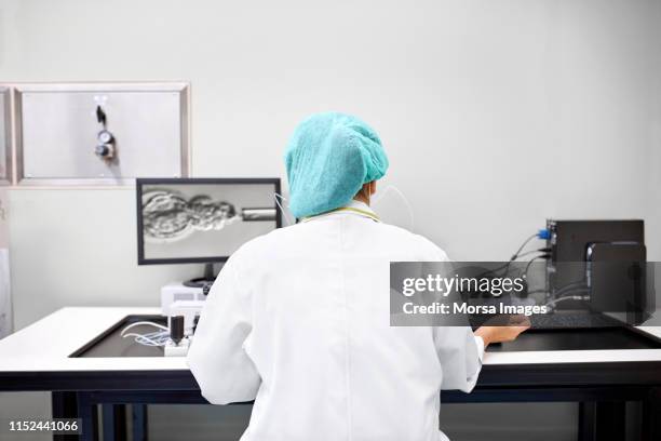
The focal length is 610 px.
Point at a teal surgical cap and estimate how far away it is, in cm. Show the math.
Location: (331, 162)
Edges: (289, 209), (366, 124)
Span in the image = sqrt((366 - 289)^2 + (209 - 124)^2) = 115 px
True span: about 26.0 cm
Distance = focal length * true span / span in the image = 610 * 26.0 / 115 = 137.9 cm
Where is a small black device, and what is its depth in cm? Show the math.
Location: (620, 280)
Edges: (602, 242), (639, 323)
Span in the image = sqrt((639 - 602)^2 + (323 - 242)^2) = 89 px
True span: about 31.0 cm
Distance = focal length * true span / span in the image = 610 * 31.0 / 89 = 212.5 cm
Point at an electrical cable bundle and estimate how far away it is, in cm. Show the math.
Location: (148, 336)
Edges: (121, 332), (169, 336)
Span in the image = sqrt((169 - 121)^2 + (336 - 332)^2) = 48 px
True span: about 15.4 cm
Distance = focal length * true span / span in the image = 610 * 15.4 / 48 = 195.7 cm
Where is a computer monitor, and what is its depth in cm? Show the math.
Location: (202, 217)
Edges: (137, 228), (278, 204)
Span in the image = sqrt((278 - 137)^2 + (228 - 204)^2) = 143 px
True span: about 51.4 cm
Distance = focal length * true span / span in the image = 610 * 51.4 / 143 = 219.3 cm
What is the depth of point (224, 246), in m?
2.231
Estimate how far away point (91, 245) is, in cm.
239.1
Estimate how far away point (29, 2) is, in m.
2.344
